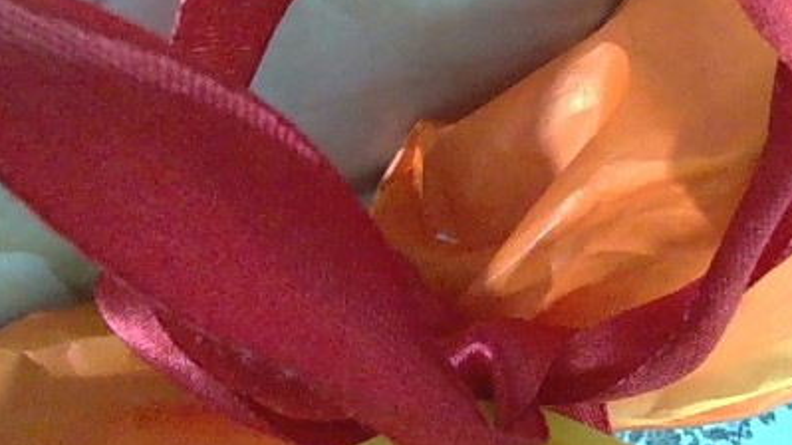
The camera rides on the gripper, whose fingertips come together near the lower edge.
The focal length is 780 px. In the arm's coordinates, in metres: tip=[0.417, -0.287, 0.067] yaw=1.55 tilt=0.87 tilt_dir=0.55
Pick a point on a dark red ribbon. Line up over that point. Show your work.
Dark red ribbon: at (255, 285)
Going straight down, the gripper lands at: (414, 303)
Offset right in the picture ≈ -0.011 m
Offset up in the picture ≈ 0.041 m
Picture right, in the arm's axes = (cos(yaw), sin(yaw)) = (cos(1.55), sin(1.55)) = (0.021, 1.000)
Picture up, in the arm's axes = (-sin(yaw), cos(yaw)) = (-1.000, 0.021)
Move = offset right × picture right + offset up × picture up = -0.011 × (0.021, 1.000) + 0.041 × (-1.000, 0.021) = (-0.041, -0.010) m
Goal = tip + move = (0.417, -0.287) + (-0.041, -0.010) = (0.376, -0.297) m
Distance to move = √((-0.041)² + (-0.010)²) = 0.042 m
Lined up to begin with (within 0.02 m)? 0.042 ≥ 0.02, so no
